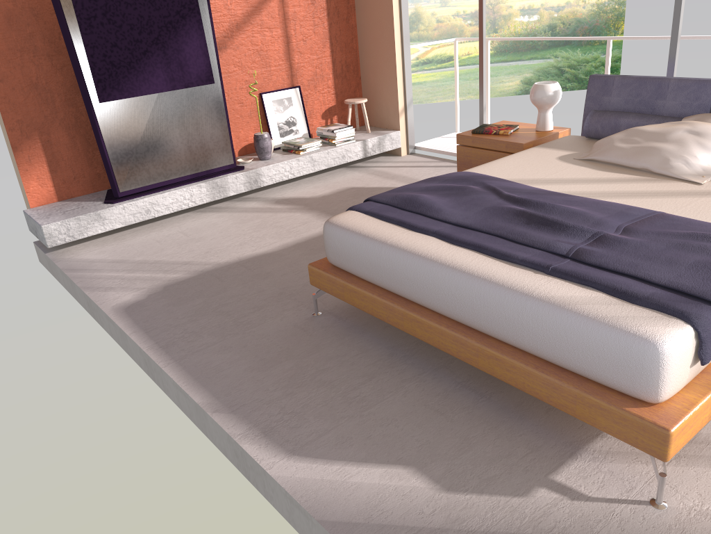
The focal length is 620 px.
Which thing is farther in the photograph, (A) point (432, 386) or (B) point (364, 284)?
(B) point (364, 284)

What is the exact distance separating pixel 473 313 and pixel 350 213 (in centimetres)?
102

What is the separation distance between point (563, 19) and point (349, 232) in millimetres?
21738

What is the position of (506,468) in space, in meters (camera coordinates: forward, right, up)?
(2.22, 0.55, -0.73)

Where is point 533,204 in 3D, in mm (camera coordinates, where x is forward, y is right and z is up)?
(2932, 848, 296)

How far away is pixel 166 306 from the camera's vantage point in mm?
3701

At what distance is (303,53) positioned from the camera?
6.12 meters

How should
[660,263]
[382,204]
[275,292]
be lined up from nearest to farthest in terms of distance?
[660,263] < [382,204] < [275,292]

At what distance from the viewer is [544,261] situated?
241 centimetres

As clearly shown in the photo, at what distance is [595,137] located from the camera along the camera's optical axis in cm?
415

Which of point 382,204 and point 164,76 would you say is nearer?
point 382,204

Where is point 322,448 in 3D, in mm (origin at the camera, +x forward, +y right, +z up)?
(2416, -129, -710)

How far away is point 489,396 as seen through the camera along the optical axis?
2620 mm

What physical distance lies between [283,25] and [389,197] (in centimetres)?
336

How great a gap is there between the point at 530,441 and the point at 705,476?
585 millimetres

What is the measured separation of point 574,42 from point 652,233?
21919mm

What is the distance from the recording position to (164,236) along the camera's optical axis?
15.9ft

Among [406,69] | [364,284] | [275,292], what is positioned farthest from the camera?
[406,69]

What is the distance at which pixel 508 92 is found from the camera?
22.7 metres

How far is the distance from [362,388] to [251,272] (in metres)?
1.57

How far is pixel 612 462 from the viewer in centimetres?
221

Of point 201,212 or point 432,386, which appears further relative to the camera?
point 201,212

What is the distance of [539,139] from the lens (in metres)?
4.35
